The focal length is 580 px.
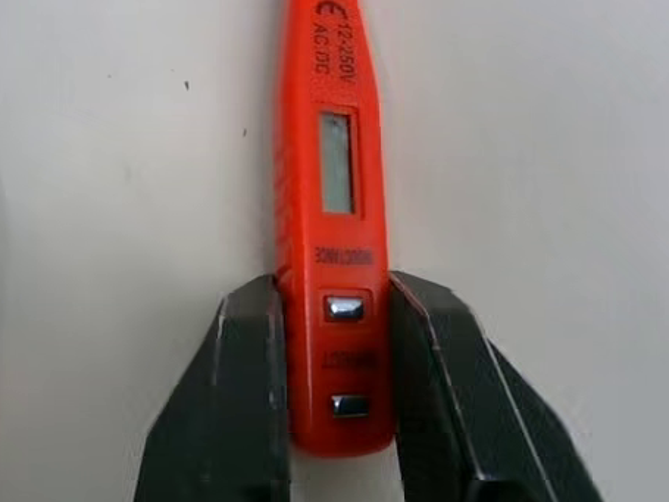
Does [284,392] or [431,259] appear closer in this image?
[284,392]

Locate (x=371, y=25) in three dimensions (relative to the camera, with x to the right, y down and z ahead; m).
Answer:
(0.007, -0.043, 0.111)

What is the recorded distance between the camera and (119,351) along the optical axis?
9.8 centimetres

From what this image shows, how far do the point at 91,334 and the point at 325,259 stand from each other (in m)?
0.044

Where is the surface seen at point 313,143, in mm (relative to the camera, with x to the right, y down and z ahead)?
(-3, -17, 94)

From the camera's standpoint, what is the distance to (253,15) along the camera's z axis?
111 mm

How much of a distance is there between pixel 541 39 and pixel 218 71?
0.210ft

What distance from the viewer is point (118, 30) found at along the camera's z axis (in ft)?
0.366

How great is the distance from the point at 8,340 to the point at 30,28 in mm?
59

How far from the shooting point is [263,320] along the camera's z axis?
74 mm

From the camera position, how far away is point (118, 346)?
9.8 cm

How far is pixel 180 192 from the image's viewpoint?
10.5cm

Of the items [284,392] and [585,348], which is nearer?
[284,392]

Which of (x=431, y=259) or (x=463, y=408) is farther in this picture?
(x=431, y=259)

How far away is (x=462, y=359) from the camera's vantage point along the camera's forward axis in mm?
69

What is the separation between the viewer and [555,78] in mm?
115

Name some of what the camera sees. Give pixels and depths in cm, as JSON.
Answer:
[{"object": "orange voltage tester pen", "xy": [333, 136], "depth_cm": 9.5}]
